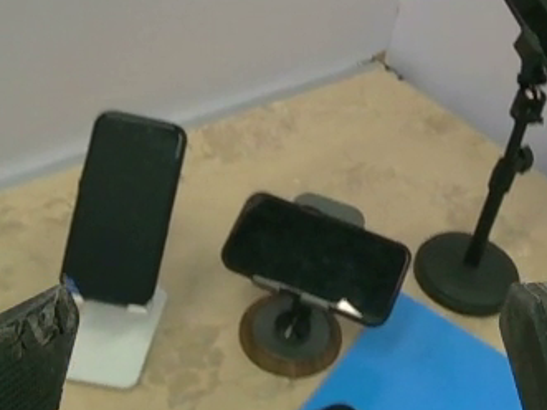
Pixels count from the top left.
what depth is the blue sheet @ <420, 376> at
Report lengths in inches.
24.8 in

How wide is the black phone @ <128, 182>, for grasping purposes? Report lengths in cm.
7.3 cm

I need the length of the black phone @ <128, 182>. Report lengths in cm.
14.7 cm

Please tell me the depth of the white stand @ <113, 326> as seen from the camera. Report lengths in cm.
61.0 cm

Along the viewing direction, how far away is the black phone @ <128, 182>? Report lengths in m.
0.562 m

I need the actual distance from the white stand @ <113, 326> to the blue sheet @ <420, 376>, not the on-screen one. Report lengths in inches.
10.7 in

